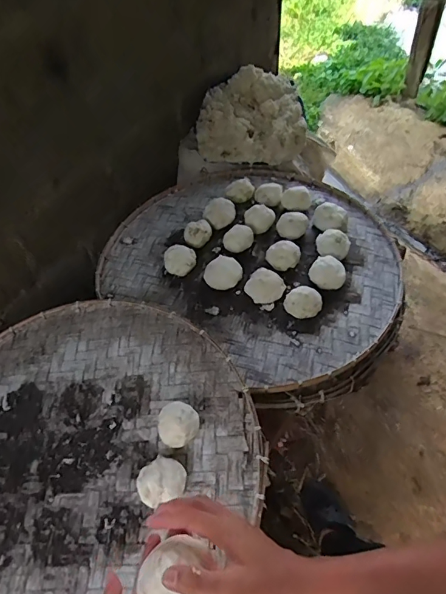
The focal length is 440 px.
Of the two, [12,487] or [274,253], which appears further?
[274,253]

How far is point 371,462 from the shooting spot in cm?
140.6

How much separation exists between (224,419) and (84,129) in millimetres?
767

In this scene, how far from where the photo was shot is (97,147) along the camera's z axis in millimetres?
1126

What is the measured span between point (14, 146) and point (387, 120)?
2.315m

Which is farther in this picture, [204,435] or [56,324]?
[56,324]

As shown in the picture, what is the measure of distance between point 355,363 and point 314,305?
0.145 m

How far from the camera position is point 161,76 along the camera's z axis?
1233mm

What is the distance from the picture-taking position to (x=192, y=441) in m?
0.793

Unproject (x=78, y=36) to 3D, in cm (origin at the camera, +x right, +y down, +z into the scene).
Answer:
(-31.6, -57.0, 95.9)

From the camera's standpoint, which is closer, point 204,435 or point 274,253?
point 204,435

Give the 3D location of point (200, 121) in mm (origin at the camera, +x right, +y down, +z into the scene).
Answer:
(-70, -536, 1339)

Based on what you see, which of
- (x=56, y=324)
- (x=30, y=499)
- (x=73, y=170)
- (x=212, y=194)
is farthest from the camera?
(x=212, y=194)

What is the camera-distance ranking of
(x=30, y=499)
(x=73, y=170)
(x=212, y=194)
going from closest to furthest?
1. (x=30, y=499)
2. (x=73, y=170)
3. (x=212, y=194)

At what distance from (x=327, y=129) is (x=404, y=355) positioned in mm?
1580

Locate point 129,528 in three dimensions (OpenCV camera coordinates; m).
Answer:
(-0.156, 0.387, 0.733)

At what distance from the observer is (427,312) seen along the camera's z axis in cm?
172.2

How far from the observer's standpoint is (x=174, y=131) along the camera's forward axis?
1.367 metres

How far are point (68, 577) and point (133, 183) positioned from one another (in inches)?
38.14

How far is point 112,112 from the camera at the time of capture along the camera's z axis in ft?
3.696

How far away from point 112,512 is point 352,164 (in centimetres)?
221.7

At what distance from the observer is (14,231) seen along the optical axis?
100.8 cm

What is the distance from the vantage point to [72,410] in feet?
2.815
